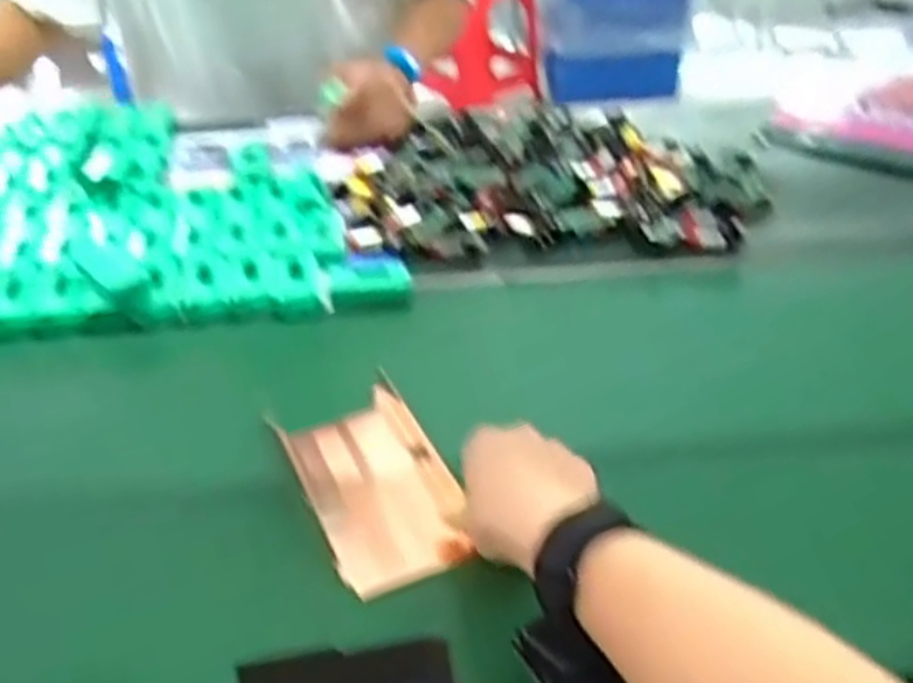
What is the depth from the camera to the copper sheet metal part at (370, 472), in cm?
58.8
